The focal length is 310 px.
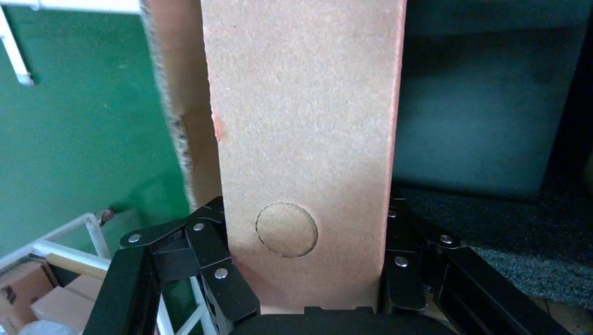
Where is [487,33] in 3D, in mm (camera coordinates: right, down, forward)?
(160, -117, 255)

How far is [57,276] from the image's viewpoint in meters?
1.02

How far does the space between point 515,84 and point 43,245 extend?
135.4 cm

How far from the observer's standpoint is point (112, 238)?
4.483ft

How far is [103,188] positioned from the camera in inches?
48.04

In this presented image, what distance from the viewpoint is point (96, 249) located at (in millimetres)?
1162

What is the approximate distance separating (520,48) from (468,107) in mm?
59

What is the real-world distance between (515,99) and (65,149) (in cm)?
145.2

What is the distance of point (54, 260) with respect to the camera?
3.275 ft

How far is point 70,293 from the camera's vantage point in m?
0.89

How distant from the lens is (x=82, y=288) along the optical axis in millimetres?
913

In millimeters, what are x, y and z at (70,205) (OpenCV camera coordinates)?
(-1037, 157, 1377)

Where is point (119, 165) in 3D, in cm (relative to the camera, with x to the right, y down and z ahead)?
(-65.2, -2.0, 111.1)

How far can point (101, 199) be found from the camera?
1268 mm

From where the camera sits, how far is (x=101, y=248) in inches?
45.71
